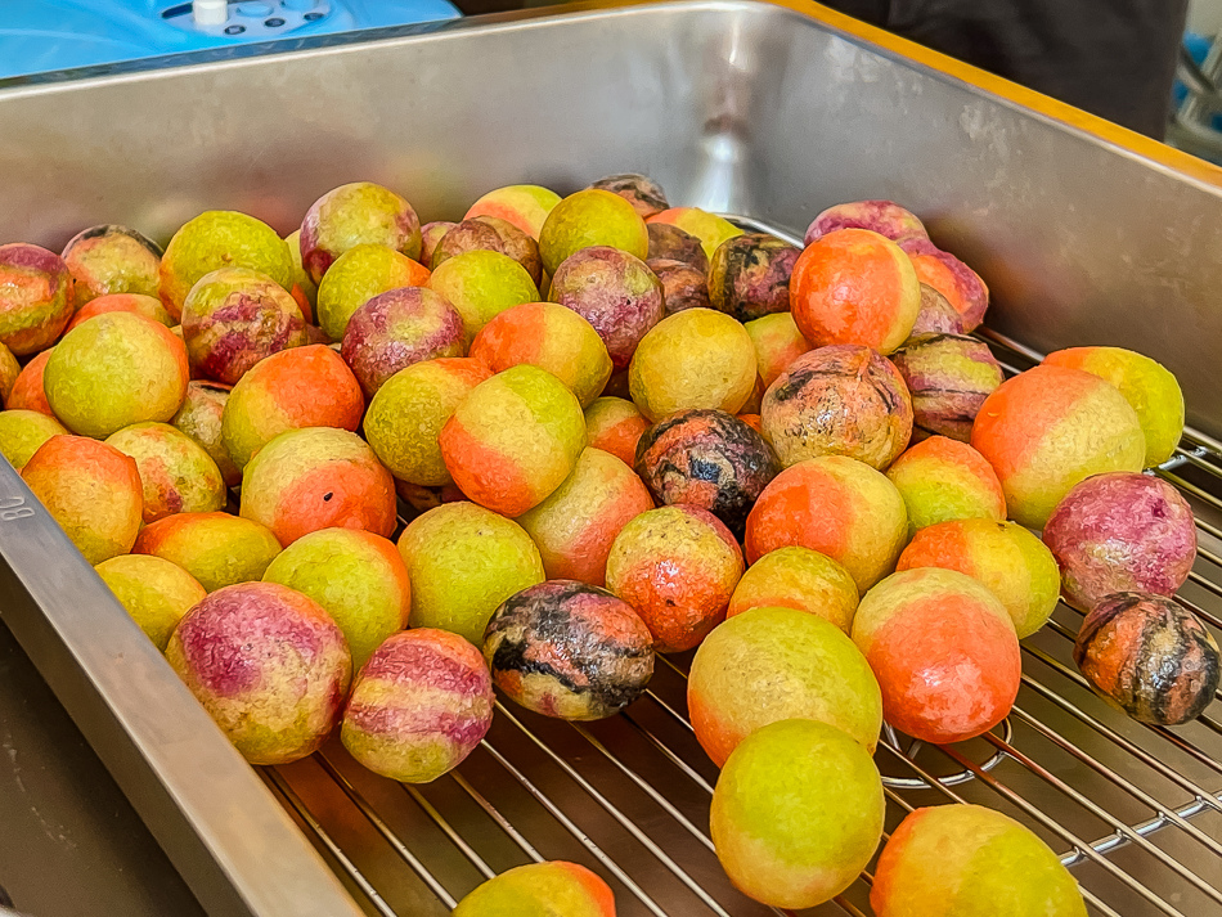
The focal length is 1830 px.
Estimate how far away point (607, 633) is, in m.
0.410
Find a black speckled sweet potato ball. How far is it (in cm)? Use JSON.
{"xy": [569, 651], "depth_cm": 40.6}
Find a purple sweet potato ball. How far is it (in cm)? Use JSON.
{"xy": [264, 668], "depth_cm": 38.7}
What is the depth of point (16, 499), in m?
0.387
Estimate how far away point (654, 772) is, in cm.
42.3
